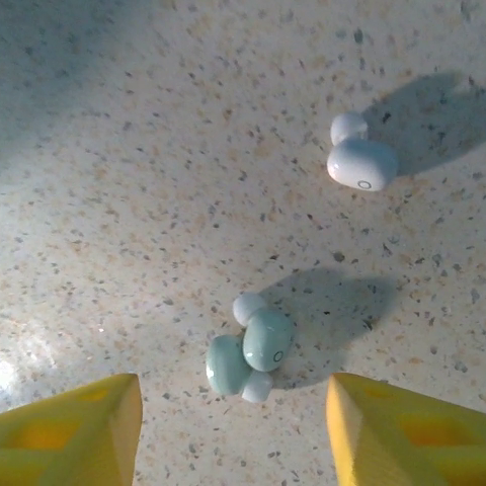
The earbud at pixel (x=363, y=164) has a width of 1.9 cm.
